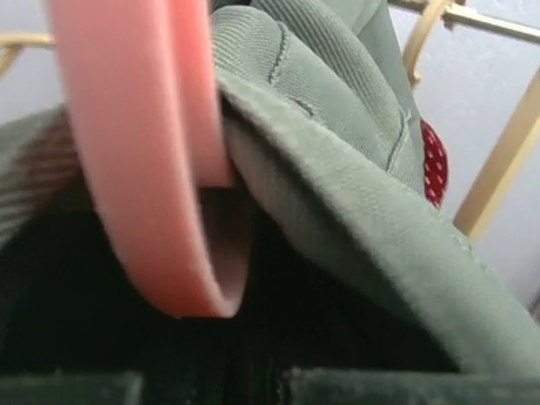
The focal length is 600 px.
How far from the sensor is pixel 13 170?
0.060 metres

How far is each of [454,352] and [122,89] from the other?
3.9 cm

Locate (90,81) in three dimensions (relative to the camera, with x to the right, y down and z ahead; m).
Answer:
(-0.017, -0.011, 0.055)

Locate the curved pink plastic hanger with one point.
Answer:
(144,131)

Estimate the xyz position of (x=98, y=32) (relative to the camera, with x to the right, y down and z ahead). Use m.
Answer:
(-0.015, -0.015, 0.053)

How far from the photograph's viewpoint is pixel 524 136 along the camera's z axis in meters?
0.457

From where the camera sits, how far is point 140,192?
0.060 meters

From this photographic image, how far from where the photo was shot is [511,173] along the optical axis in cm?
47.3

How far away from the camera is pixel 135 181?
6.0cm

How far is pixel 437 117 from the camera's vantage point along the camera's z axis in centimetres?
75.7

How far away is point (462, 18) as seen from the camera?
384 millimetres

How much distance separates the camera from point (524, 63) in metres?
0.751
